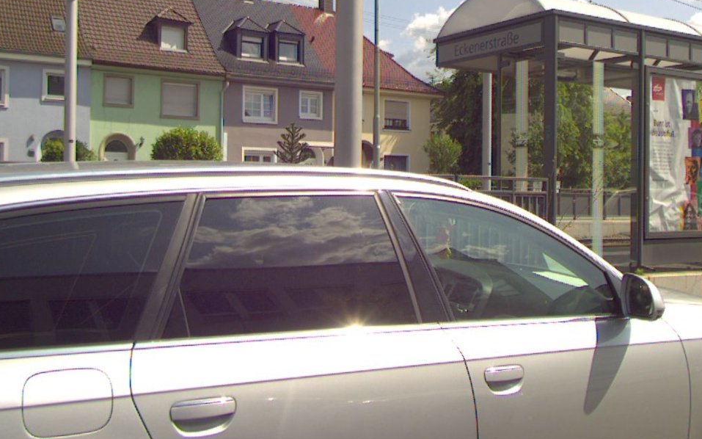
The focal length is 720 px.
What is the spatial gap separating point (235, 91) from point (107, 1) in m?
7.26

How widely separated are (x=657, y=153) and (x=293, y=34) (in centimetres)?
2992

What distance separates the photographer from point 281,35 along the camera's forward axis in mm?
36115

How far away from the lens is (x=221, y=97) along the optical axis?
33.3 metres

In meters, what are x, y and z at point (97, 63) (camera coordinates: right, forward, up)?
(-10.88, 29.83, 6.38)

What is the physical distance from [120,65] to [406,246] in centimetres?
2996

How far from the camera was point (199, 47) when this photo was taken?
33.5m

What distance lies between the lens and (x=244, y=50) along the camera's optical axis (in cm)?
3514

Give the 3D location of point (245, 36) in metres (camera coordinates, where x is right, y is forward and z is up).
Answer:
(-5.27, 35.21, 8.75)

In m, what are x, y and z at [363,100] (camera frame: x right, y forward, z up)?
(0.62, 37.95, 6.01)

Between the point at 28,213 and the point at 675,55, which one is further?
the point at 675,55

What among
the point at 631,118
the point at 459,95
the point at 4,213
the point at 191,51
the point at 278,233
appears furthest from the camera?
the point at 459,95

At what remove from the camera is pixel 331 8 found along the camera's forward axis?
627 centimetres

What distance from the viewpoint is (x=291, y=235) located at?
301 cm

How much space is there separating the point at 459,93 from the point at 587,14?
32.0 m

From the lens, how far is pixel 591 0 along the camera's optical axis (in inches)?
336

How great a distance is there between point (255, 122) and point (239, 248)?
32.0 meters

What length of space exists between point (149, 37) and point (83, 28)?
3.07 meters

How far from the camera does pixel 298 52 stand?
3662 cm

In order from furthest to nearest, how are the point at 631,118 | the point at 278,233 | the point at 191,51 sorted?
the point at 191,51 > the point at 631,118 > the point at 278,233

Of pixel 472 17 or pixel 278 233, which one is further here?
pixel 472 17

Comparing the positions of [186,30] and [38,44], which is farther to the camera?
[186,30]

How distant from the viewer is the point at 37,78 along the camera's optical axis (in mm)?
28363
